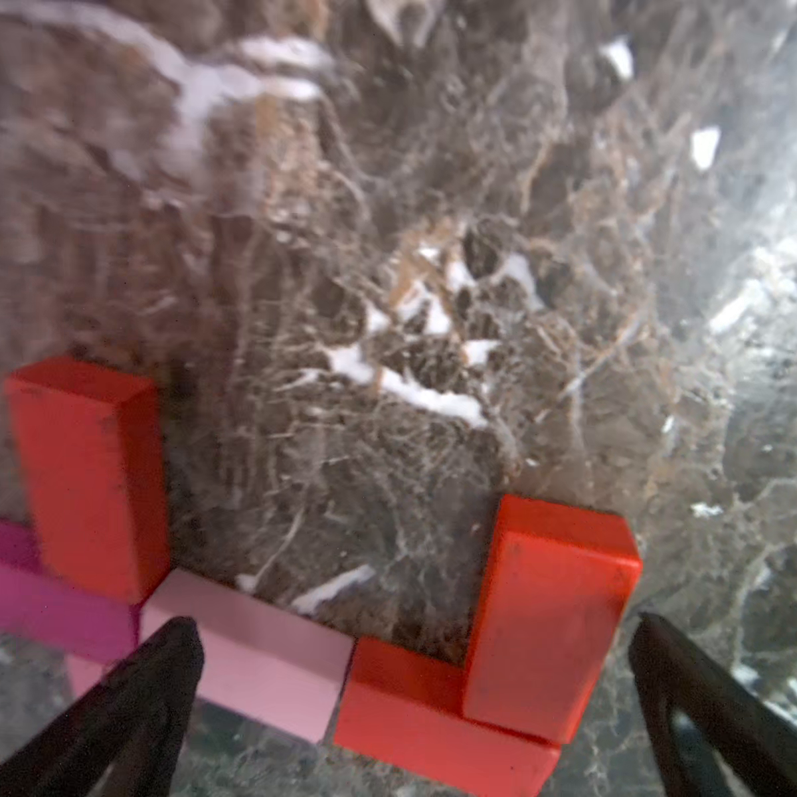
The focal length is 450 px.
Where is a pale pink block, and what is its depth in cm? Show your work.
Location: (264, 655)
Edge pixels: (141, 612), (341, 694)
Apparent span = sqrt((341 - 141)**2 + (694 - 612)**2) = 216 px
Physical span ~ 6.1 cm
Distance = focal length * physical span / apparent span = 450 * 6.1 / 216 = 12.7 cm
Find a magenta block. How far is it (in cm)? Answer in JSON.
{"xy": [28, 592], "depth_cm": 13.4}
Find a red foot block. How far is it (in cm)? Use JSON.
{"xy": [546, 616], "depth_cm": 10.2}
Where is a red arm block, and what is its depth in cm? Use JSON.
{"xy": [91, 476], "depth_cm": 11.1}
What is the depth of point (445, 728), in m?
0.122
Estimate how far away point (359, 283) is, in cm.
9.6
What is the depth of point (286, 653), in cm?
12.5
